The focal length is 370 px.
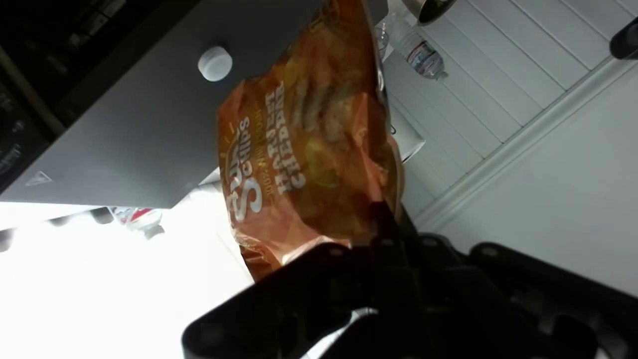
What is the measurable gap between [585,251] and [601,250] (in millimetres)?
40

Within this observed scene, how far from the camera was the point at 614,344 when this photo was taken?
0.09 metres

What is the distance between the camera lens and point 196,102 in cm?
31.5

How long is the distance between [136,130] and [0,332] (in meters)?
0.59

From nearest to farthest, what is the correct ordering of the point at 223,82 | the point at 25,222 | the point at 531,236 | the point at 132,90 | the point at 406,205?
1. the point at 132,90
2. the point at 223,82
3. the point at 25,222
4. the point at 531,236
5. the point at 406,205

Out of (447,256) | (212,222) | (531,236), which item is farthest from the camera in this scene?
(531,236)

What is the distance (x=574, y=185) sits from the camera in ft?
3.83

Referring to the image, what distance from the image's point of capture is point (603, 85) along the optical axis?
1.09 meters

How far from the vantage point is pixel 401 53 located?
873 millimetres

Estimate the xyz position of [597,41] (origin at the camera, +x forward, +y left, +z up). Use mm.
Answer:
(1078, -815, 412)

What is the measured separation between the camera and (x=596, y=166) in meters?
1.13

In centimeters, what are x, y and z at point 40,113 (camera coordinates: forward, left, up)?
(26.0, 19.9, 4.8)

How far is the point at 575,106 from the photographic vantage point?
1133mm

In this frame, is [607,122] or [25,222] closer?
[25,222]

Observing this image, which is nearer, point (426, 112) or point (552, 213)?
point (552, 213)

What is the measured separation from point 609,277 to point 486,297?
4.587 ft

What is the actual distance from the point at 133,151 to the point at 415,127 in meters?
1.25

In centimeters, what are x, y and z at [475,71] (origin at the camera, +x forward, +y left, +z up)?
(127.3, -53.6, 38.3)

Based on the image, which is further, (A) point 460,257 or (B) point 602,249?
(B) point 602,249

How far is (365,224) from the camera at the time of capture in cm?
15.5

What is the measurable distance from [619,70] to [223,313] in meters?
1.37

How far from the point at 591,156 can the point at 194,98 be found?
1250mm

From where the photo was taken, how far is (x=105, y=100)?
254 millimetres
